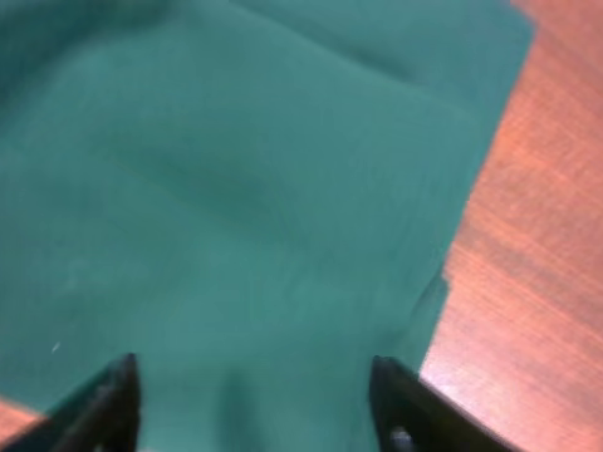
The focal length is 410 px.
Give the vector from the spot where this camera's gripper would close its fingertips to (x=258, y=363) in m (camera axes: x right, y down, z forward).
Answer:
(-0.010, 0.023, 0.075)

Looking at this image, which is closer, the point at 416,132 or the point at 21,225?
the point at 21,225

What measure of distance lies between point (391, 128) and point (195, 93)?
9.4 centimetres

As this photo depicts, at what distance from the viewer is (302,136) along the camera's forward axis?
0.614 feet

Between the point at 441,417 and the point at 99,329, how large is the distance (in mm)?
134

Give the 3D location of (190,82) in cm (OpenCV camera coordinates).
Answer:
(-4.9, -6.3, 17.4)

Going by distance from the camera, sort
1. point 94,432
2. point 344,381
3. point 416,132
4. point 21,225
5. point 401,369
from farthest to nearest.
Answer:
point 416,132
point 344,381
point 21,225
point 401,369
point 94,432

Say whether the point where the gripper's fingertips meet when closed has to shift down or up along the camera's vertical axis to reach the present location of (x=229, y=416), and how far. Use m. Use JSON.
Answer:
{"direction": "down", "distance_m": 0.043}

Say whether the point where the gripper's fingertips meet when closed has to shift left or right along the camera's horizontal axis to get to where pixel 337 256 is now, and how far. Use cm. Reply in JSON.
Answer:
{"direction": "right", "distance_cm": 2.4}

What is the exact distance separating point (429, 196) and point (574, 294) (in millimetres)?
96

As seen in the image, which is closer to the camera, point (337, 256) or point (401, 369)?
point (401, 369)

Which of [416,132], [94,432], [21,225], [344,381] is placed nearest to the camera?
[94,432]

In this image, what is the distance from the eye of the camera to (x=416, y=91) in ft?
0.683

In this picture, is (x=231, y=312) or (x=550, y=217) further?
(x=550, y=217)

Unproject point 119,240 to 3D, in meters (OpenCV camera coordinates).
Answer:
(-0.074, 0.006, 0.159)

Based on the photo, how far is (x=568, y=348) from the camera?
21.9cm

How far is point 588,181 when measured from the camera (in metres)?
0.235

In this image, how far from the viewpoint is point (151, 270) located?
6.36 inches

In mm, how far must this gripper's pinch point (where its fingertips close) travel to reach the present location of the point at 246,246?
85

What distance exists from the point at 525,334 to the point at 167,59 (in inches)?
8.47

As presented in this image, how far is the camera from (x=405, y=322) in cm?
19.2

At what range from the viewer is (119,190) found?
16.1cm

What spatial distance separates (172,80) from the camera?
0.565 ft

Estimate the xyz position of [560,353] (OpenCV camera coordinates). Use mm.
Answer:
(130, 64, 217)

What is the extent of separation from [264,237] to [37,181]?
9.5 centimetres

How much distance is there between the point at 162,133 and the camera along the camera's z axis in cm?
16.9

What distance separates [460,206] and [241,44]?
0.429 feet
